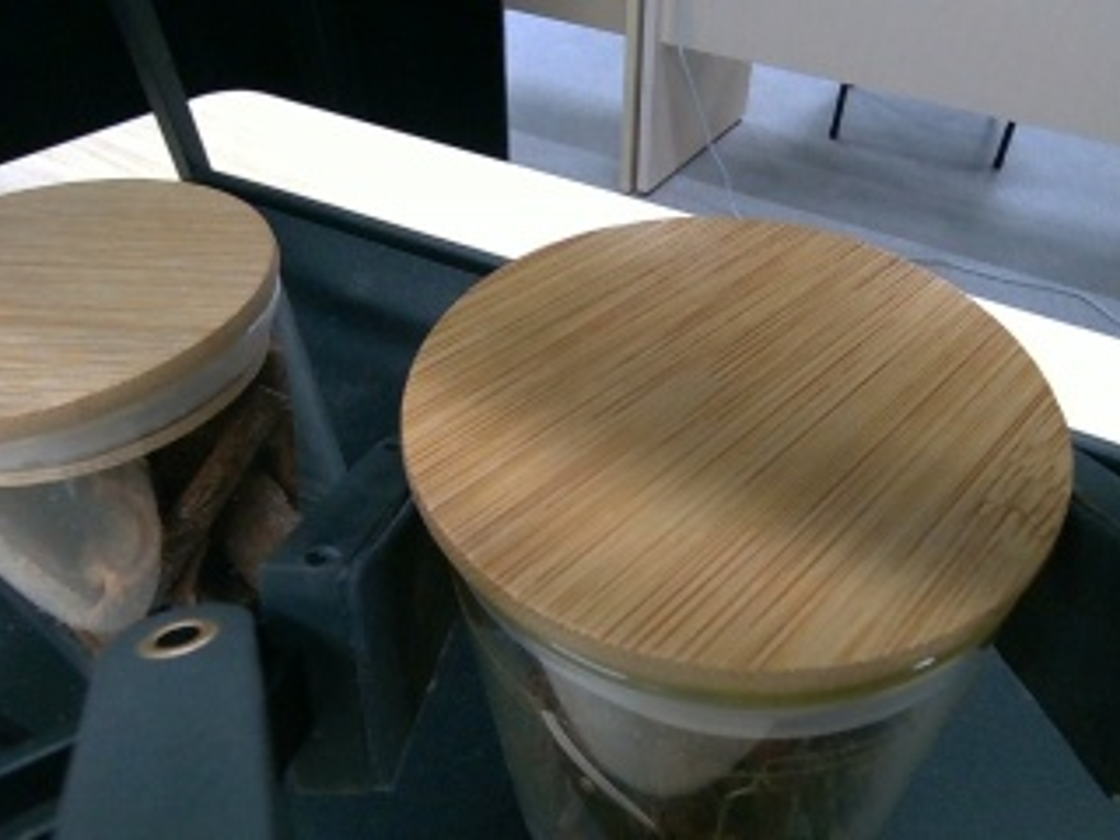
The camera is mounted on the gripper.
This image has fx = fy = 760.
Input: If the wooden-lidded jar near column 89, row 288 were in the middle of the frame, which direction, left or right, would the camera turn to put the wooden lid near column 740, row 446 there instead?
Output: right
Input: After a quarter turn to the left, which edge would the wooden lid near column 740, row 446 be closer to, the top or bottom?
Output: top
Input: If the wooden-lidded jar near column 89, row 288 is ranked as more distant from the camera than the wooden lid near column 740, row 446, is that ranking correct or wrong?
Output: correct
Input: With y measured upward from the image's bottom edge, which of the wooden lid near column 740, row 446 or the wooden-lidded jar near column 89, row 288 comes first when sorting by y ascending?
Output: the wooden lid
